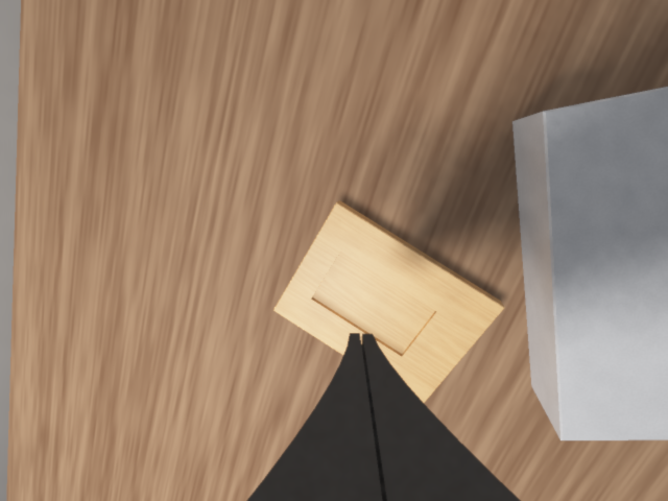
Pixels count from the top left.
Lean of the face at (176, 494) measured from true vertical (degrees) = 90°
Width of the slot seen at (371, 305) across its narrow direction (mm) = 36 mm
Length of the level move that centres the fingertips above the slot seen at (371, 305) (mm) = 9 mm
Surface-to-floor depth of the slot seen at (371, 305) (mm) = 3 mm
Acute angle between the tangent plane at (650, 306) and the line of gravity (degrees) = 90°
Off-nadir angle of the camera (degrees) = 18°
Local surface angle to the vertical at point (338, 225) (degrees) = 90°
